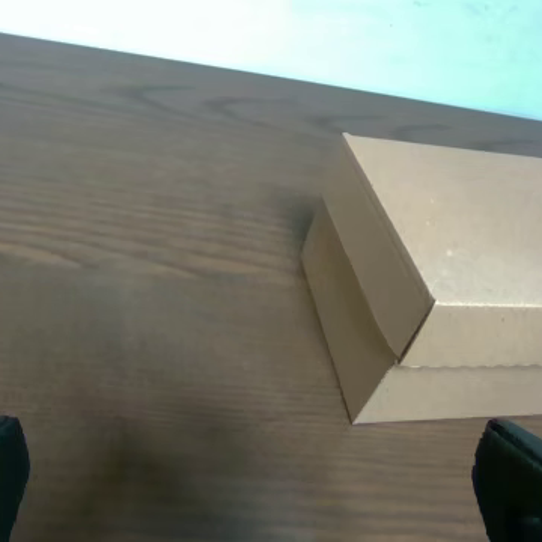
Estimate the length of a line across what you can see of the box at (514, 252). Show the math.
True size: about 15.7 cm
Opposite edges: (514, 155), (514, 414)
Size in the image = 414 - 155 = 259 px
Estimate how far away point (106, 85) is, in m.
0.488
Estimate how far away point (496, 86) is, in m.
0.626
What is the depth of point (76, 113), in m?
0.440
